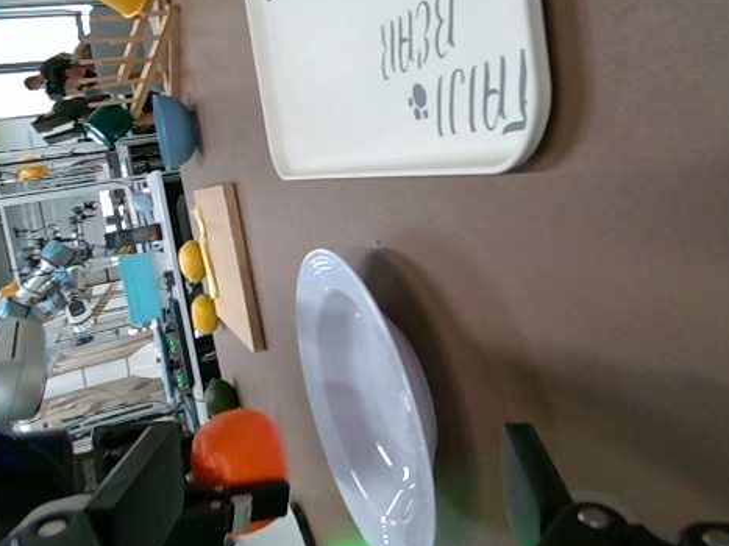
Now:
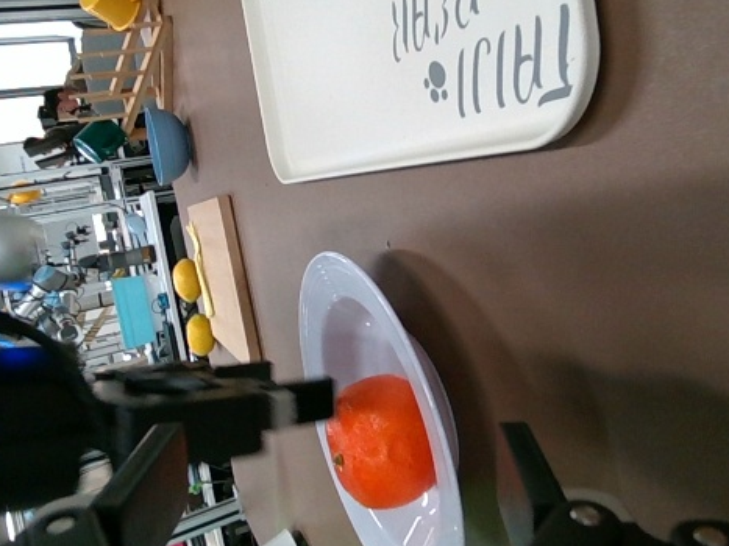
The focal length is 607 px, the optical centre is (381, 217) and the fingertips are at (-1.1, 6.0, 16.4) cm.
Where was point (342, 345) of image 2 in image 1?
[334, 333]
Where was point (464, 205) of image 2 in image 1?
[442, 214]
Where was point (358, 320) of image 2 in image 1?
[348, 312]
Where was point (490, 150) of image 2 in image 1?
[463, 170]
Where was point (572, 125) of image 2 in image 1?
[528, 155]
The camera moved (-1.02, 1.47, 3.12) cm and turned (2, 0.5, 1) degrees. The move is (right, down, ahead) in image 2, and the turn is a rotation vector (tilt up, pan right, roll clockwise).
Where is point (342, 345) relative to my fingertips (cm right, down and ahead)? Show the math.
Same point in image 1: (334, 333)
Lens distortion: small
Corrected for the turn = (334, 333) rotated by (-2, -0.5, -1) degrees = (331, 356)
Disparity in x = 331 − 342 = -11 px
Pixels from centre = 331 − 381 = -50 px
Depth = (focal length × move right − pixels from centre × move ahead) / disparity = (607 × (-1.02) − (-50) × 3.12) / (-11) = (-619.14 − (-156)) / (-11) = -463.14 / (-11) = 42.1 cm
Right of the camera = (x − centre x) × depth / focal length = (342 − 381) × 42.1 / 607 = -2.7 cm
Down from the camera = (y − centre y) × depth / focal length = (345 − 217) × 42.1 / 607 = 8.9 cm
From the fingertips = (right, down, depth) − fingertips = (-2.7, 8.9, 42.1) − (-1.1, 6.0, 16.4) = (-1.6, 2.9, 25.7) cm
Would closing now pinch that exact spot? no
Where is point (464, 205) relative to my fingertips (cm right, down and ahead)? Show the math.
Same point in image 1: (442, 214)
Lens distortion: small
Corrected for the turn = (442, 214) rotated by (-2, -0.5, -1) degrees = (437, 234)
Disparity in y = 234 − 205 = 29 px
Pixels from centre = 234 − 217 = 17 px
Depth = (focal length × move down − pixels from centre × move ahead) / disparity = (607 × 1.47 − 17 × 3.12) / 29 = (892.29 − 53.04) / 29 = 839.25 / 29 = 28.9 cm
Right of the camera = (x − centre x) × depth / focal length = (464 − 381) × 28.9 / 607 = 4.0 cm
Down from the camera = (y − centre y) × depth / focal length = (205 − 217) × 28.9 / 607 = -0.6 cm
From the fingertips = (right, down, depth) − fingertips = (4.0, -0.6, 28.9) − (-1.1, 6.0, 16.4) = (5.1, -6.6, 12.5) cm
Would closing now pinch that exact spot? no
